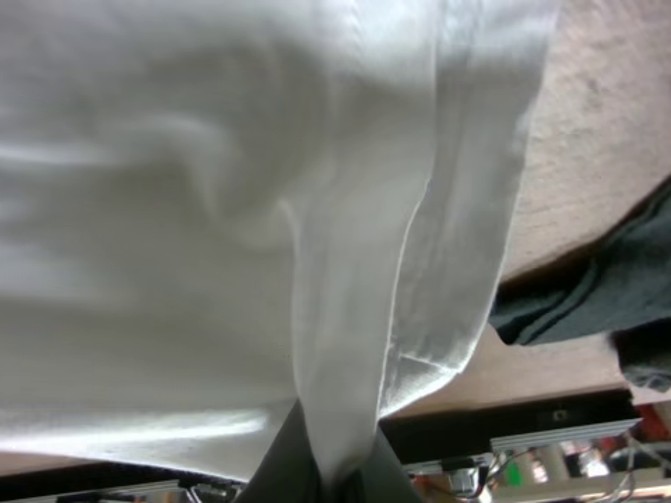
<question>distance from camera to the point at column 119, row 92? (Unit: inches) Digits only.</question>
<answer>3.3</answer>
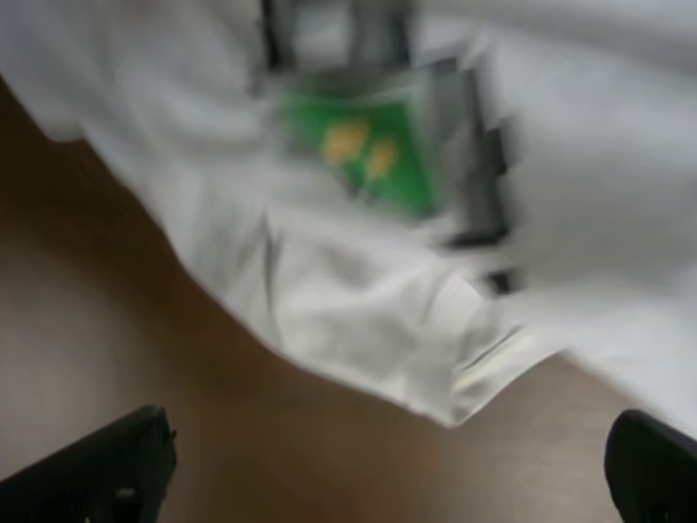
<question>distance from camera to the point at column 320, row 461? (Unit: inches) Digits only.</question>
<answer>10.8</answer>
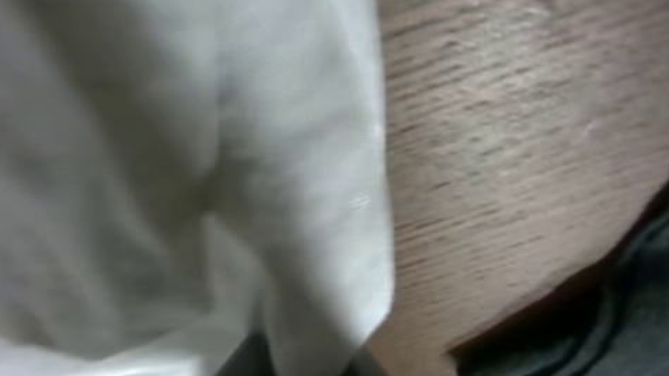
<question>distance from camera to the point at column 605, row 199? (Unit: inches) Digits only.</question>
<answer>3.5</answer>
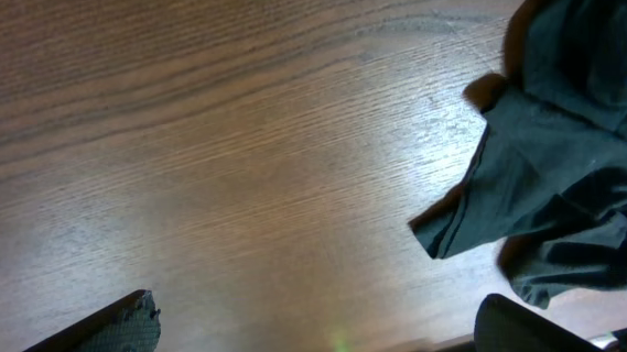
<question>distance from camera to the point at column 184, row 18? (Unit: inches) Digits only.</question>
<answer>6.2</answer>
